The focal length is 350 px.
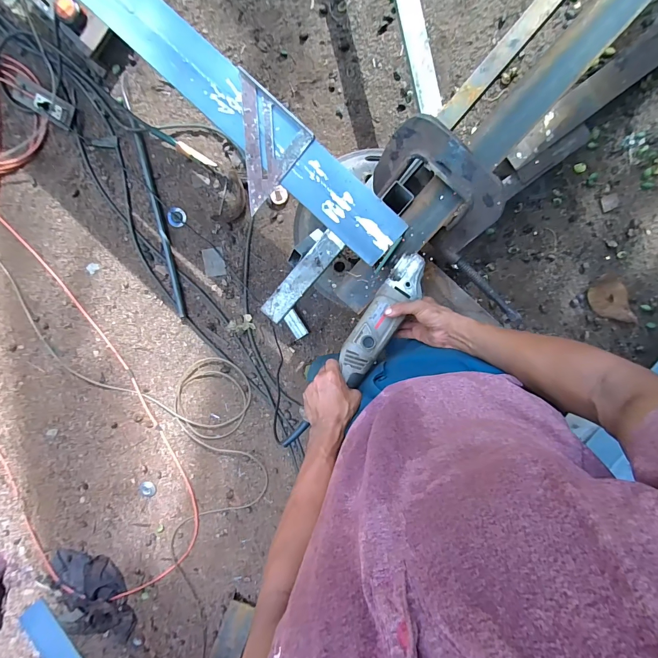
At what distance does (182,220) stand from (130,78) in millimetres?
543

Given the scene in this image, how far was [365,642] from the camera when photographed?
0.187 metres

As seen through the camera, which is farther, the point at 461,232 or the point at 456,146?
the point at 461,232

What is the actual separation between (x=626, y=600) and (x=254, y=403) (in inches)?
55.23

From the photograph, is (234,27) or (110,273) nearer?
(234,27)

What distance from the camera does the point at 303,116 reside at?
1.283 metres

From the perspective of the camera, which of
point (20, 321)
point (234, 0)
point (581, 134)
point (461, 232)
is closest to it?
point (461, 232)

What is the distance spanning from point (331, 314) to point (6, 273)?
4.496 feet

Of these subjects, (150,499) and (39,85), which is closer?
(39,85)

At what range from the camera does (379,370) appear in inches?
24.80

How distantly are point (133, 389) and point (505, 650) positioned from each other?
1.649 metres

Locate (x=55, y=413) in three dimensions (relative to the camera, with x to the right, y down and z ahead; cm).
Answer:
(-121.8, 37.7, 157.5)

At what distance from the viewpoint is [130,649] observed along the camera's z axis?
173.5cm

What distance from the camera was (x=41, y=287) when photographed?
148.3 centimetres

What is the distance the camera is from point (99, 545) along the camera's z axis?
1.652m

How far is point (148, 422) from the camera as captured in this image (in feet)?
5.011

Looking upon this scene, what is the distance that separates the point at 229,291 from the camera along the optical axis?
1404 mm

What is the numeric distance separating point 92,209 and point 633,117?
197.5cm

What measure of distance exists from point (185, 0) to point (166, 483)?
1.907 metres

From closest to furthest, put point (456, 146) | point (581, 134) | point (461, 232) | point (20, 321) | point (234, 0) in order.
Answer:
1. point (456, 146)
2. point (461, 232)
3. point (581, 134)
4. point (234, 0)
5. point (20, 321)

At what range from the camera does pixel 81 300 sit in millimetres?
1460

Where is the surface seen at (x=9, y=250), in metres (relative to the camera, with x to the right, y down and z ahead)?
(-1.322, -0.325, 1.462)

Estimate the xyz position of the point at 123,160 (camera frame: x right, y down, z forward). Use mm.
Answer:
(-792, -651, 1363)
